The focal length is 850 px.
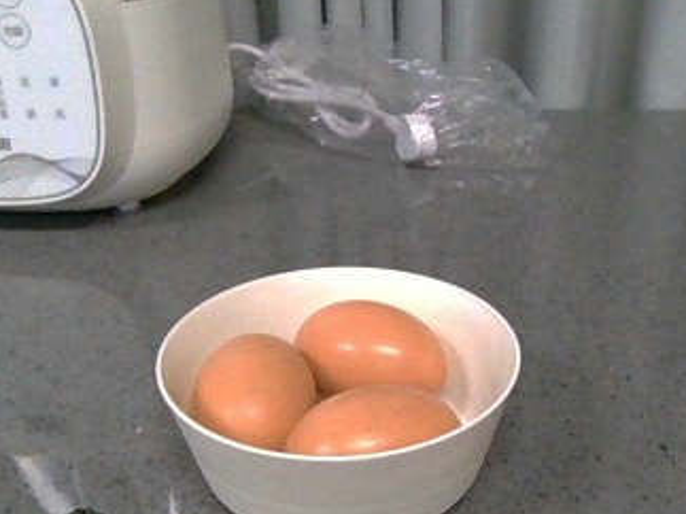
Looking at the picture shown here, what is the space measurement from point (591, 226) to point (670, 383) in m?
0.165

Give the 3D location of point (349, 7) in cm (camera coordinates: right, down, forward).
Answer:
(0.6, -19.2, 67.7)

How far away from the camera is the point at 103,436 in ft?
1.021

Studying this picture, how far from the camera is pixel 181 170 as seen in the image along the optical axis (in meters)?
0.516

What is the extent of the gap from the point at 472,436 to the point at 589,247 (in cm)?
24.1

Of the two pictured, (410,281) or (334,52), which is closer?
(410,281)

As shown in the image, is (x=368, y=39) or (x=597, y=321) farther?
(x=368, y=39)

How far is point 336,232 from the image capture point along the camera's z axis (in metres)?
0.479

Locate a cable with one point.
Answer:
(417, 141)

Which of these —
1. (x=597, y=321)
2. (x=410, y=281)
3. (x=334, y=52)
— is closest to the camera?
(x=410, y=281)

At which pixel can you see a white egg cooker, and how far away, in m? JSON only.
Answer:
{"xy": [11, 18], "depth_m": 0.429}

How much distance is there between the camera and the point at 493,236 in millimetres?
468

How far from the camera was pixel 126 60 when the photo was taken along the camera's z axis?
45.4cm

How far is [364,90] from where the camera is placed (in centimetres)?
63.7

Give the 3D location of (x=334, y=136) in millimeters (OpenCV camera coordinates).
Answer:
(-5, -85, 621)

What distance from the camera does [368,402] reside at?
25.0 centimetres

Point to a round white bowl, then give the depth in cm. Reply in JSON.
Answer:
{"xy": [340, 481], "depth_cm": 22.7}

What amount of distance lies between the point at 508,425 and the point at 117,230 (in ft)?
0.891

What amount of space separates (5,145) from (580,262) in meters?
0.307

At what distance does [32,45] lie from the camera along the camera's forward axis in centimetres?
43.4
